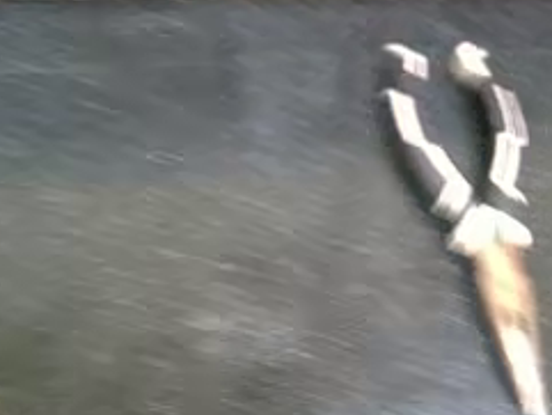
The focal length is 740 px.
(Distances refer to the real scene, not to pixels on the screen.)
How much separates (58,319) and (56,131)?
78 millimetres

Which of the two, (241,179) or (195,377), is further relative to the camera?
(241,179)

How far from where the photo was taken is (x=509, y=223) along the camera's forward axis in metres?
0.304

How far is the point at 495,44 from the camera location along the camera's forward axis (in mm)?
360

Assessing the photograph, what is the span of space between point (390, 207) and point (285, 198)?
4.5 cm

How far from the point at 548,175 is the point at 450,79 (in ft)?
0.212

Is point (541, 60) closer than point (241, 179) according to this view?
No

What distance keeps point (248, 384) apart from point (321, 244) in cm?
6.2

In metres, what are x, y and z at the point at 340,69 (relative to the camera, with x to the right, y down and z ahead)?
(0.030, -0.063, 0.338)

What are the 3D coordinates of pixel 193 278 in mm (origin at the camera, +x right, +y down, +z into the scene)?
(-30, 26, 286)

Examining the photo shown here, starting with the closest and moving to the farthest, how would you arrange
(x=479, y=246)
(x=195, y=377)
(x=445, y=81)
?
(x=195, y=377) < (x=479, y=246) < (x=445, y=81)

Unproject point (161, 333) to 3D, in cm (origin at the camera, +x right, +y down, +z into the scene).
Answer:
(-4.0, 4.5, 27.5)

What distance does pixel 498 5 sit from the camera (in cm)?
37.2

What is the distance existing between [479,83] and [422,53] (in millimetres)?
32

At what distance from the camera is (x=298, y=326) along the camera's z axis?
0.283 meters

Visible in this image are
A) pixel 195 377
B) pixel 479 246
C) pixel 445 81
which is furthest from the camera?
pixel 445 81

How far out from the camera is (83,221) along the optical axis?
0.952ft

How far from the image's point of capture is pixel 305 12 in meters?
0.350

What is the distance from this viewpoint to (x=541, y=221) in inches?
12.53

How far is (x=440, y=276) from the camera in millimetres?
300

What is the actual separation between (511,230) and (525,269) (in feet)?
0.059

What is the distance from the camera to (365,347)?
0.928 feet

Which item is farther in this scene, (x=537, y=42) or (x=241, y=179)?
(x=537, y=42)
